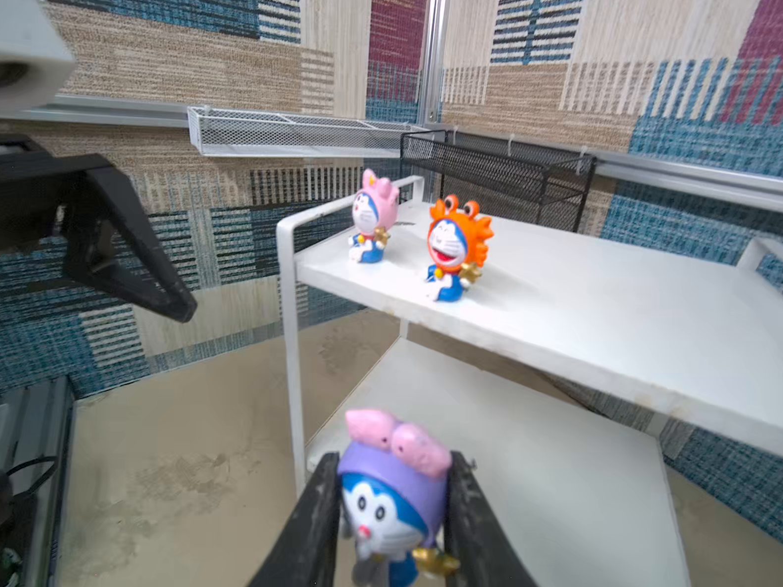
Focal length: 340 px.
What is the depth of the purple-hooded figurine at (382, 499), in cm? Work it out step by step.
Actual size ≈ 2.4 cm
Edges: (342, 494), (445, 507)
Size in the image = √((445 - 342)² + (507 - 494)²) = 104 px
Distance = focal length · actual size / size in the image = 340 · 2.4 / 104 = 7.8 cm
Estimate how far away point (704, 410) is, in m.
0.13
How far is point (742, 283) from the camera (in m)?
0.24
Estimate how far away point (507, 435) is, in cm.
32.3
